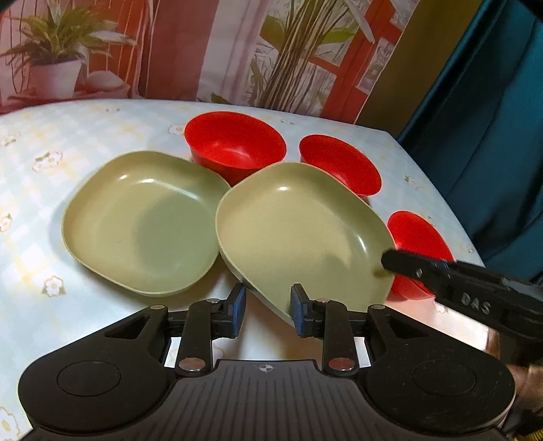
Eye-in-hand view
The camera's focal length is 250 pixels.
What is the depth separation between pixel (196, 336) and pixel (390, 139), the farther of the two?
~466 mm
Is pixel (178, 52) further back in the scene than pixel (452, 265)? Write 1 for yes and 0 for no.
1
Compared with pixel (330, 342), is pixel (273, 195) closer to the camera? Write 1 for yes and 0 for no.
0
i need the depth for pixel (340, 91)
~476 mm
